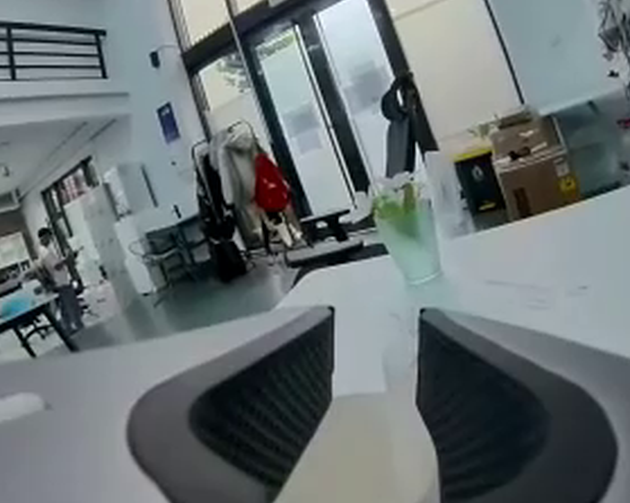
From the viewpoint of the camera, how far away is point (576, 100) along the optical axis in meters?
1.69

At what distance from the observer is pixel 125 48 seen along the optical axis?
12.205 feet

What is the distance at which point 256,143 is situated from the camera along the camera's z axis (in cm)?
334.5

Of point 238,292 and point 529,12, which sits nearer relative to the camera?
point 529,12

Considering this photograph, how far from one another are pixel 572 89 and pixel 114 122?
17.687ft

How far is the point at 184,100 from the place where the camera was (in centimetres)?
371.7

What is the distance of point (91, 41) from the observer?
369.3 cm

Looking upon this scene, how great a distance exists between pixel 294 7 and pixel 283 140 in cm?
142.9

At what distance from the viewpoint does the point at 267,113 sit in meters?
3.50

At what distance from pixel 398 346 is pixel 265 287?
2.74 metres

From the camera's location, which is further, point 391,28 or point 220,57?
point 220,57

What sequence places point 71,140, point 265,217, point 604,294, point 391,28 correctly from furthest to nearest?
point 71,140 > point 265,217 > point 391,28 > point 604,294

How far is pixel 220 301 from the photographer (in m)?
3.13

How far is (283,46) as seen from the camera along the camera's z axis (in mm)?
3129

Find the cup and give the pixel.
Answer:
(353, 477)

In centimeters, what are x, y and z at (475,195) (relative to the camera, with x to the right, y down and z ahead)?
(130.6, -41.5, 257.8)

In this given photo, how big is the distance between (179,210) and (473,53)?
3.75m

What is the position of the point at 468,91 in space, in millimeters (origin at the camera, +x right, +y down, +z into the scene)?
(1309, -1328, 2482)
